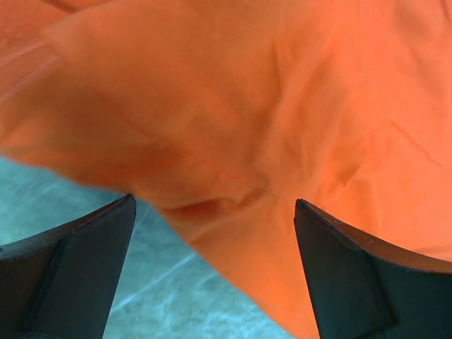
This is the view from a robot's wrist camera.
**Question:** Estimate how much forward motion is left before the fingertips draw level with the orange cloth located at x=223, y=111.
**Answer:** 52 mm

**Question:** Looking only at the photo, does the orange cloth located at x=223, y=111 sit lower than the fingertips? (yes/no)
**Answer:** no

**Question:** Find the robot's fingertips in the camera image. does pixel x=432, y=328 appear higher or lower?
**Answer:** lower

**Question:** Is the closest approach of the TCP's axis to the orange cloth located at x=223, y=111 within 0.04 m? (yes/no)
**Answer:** yes

